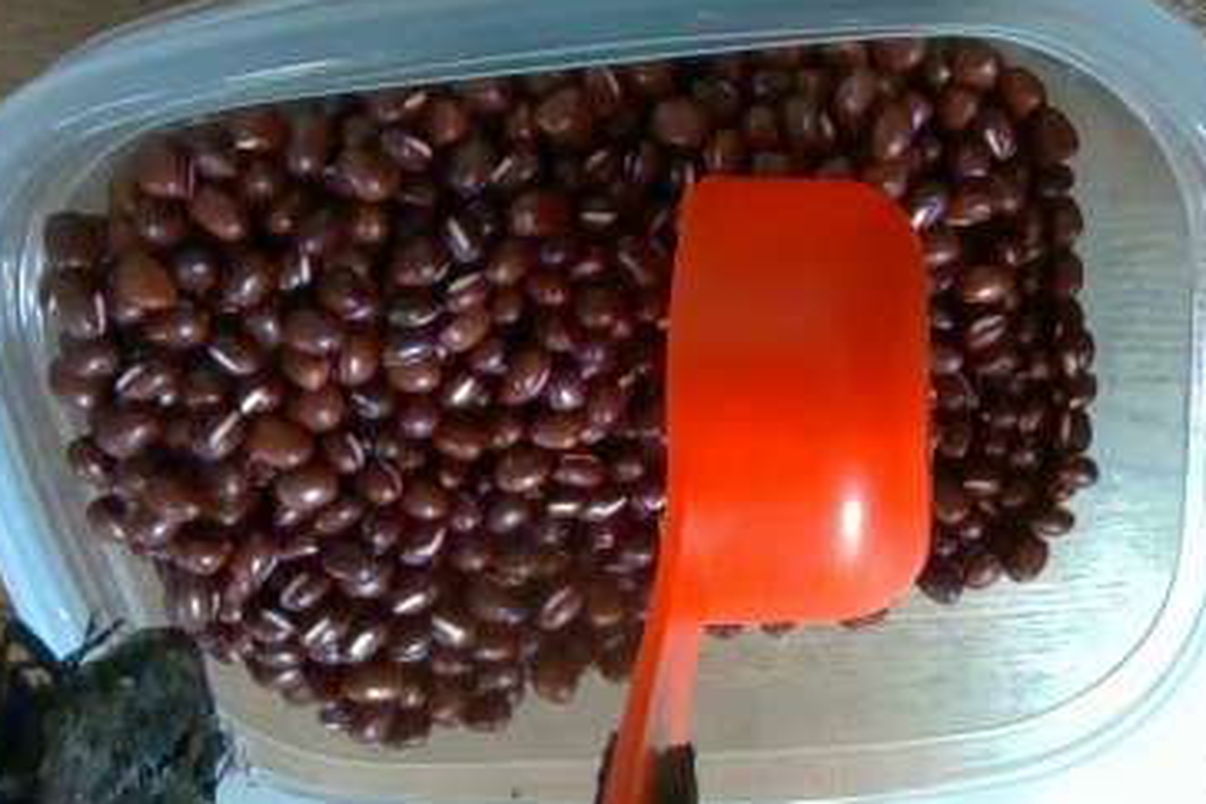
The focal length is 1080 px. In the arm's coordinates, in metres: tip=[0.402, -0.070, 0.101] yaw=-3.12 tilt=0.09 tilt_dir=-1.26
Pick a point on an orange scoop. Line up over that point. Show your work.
Orange scoop: at (799, 290)
Going straight down, the gripper lands at: (749, 514)
Error right in the image: about 0.006 m
Error up in the image: about 0.024 m
Image right, in the arm's axes = (cos(yaw), sin(yaw)) = (cos(-3.12), sin(-3.12)) = (-1.000, -0.022)
Image up, in the arm's axes = (-sin(yaw), cos(yaw)) = (0.022, -1.000)
Move = error right * image right + error up * image up = 0.006 * (-1.000, -0.022) + 0.024 * (0.022, -1.000) = (-0.005, -0.024) m
Goal = tip + move = (0.402, -0.070) + (-0.005, -0.024) = (0.397, -0.094) m
Length of the move = sqrt((-0.005)^2 + (-0.024)^2) = 0.025 m
Lined up to begin with (within 0.02 m)? 0.025 >= 0.02, so no
